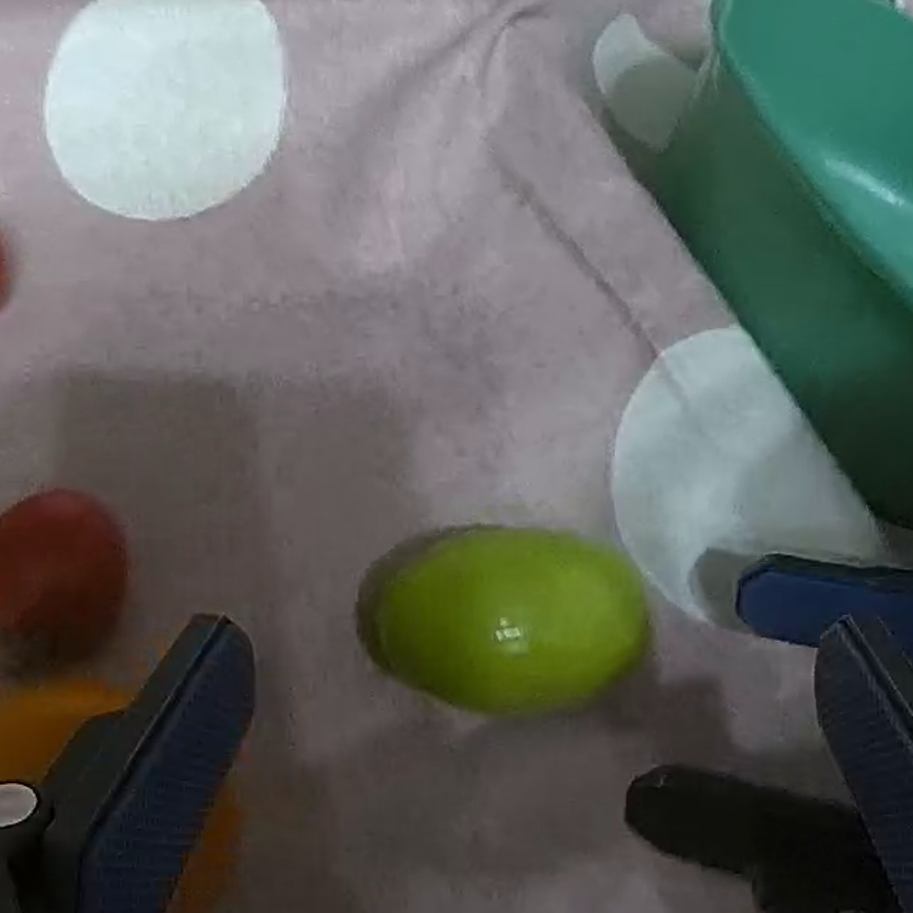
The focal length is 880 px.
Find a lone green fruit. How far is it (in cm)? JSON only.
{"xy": [502, 616], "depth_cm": 14.9}
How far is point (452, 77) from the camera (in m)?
0.24
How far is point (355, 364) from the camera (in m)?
0.20
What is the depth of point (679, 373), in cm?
20.6
